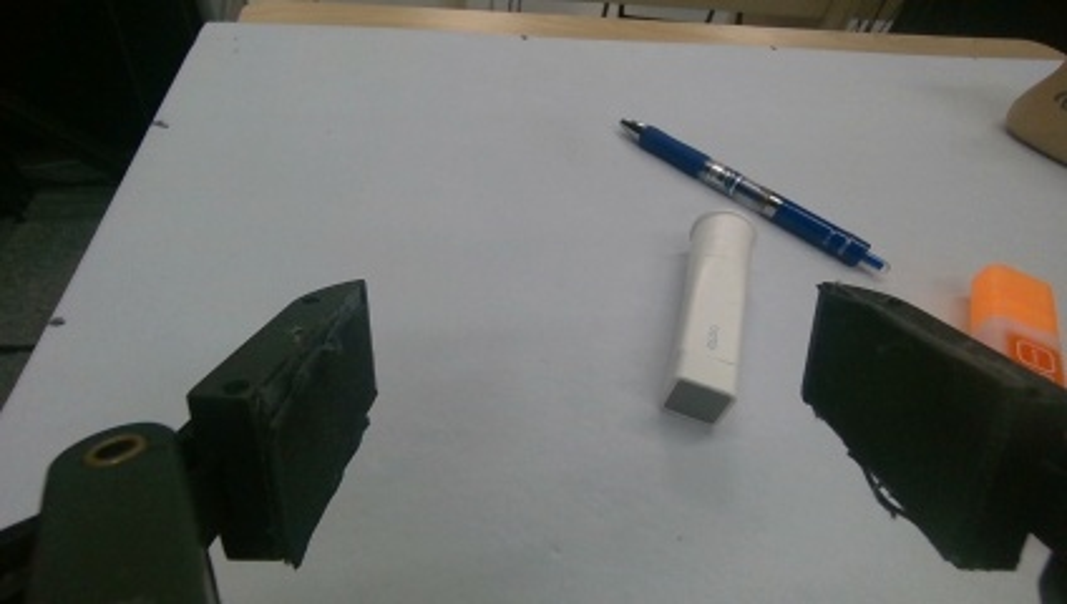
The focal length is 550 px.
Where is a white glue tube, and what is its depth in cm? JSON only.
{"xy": [700, 381], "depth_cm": 16.7}
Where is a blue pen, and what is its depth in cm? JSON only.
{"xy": [713, 172], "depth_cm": 27.3}
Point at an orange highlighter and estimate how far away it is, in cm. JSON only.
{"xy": [1012, 298], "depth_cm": 21.8}
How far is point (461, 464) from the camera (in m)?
0.159
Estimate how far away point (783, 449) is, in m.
0.176
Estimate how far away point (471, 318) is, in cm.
19.8
